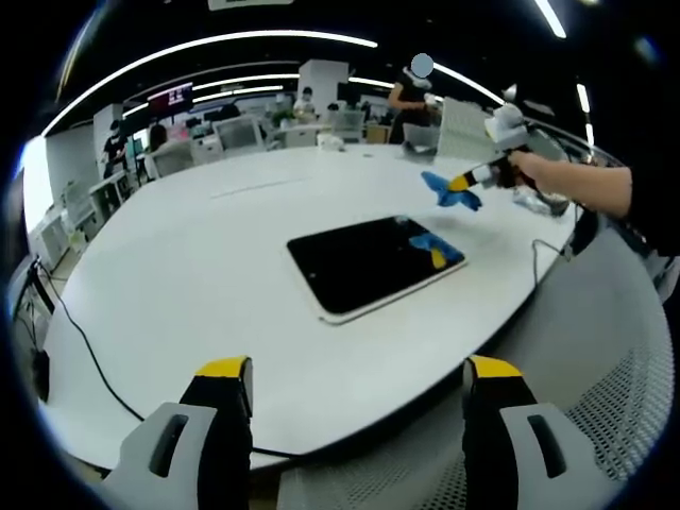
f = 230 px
The distance between the lens and pixel (282, 77) is 161in.
Measured from the camera, pixel (461, 152) is 45in away.
Between pixel (199, 101) and pixel (282, 77), the distance is 86in.
From where the picture was taken, pixel (235, 325) is about 8in away.
